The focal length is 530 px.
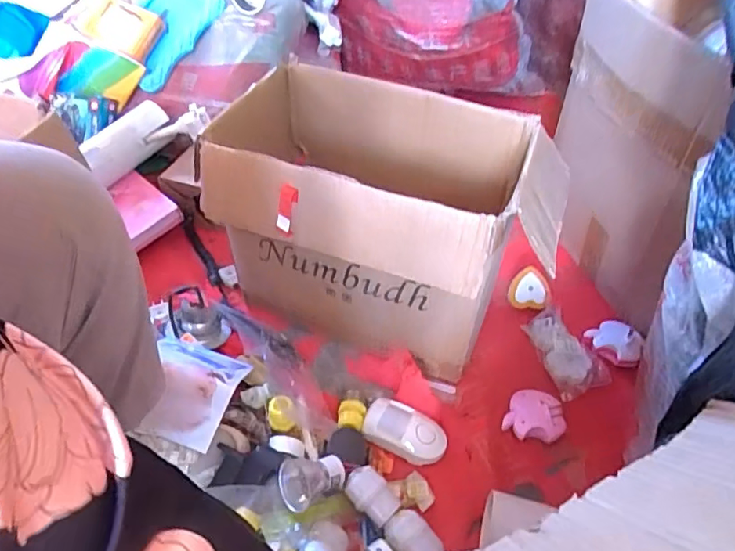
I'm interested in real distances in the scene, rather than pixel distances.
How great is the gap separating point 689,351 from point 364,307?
0.370 m

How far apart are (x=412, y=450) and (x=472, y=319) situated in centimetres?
18.4

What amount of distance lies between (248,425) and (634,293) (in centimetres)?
60.9

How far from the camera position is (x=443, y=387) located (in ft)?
2.491

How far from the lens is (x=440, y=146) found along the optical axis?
0.706 metres

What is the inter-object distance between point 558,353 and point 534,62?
91.3cm

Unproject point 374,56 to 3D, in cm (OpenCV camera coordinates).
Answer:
(1.6, -47.9, 116.5)

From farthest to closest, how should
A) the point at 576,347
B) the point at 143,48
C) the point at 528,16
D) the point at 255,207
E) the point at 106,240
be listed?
the point at 528,16 → the point at 143,48 → the point at 576,347 → the point at 255,207 → the point at 106,240

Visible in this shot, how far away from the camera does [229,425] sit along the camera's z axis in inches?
27.17

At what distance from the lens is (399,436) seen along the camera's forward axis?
2.233ft

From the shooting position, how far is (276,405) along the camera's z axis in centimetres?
65.6

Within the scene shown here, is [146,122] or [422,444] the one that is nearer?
[422,444]

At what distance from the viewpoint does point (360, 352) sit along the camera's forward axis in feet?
2.606

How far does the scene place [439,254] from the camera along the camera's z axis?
56.3 cm

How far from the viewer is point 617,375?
785 millimetres

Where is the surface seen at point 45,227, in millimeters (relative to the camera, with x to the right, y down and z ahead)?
(-198, -30, 327)

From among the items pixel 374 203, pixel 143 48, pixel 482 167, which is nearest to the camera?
pixel 374 203

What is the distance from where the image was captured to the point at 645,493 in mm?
392

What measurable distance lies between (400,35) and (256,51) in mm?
306

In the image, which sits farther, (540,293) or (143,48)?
(143,48)

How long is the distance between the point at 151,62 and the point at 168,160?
7.61 inches

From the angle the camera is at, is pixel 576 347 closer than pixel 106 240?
No

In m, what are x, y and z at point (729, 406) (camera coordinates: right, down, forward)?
(0.301, 0.109, 0.442)
